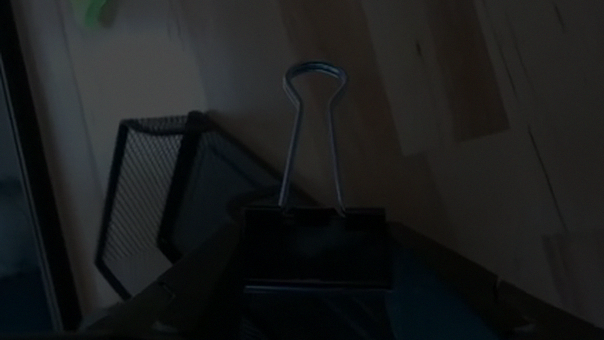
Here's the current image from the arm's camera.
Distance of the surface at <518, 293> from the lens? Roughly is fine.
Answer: 74 millimeters, roughly.
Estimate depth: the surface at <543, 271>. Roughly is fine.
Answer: It's about 167 millimeters away.
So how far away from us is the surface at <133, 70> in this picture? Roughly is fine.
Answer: Looks like 315 millimeters.
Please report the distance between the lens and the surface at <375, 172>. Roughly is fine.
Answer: Depth: 205 millimeters.
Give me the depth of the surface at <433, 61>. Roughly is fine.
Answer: I'd say 182 millimeters.
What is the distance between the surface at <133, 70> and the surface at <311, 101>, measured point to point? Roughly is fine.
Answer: 159 millimeters
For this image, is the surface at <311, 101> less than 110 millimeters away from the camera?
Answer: No
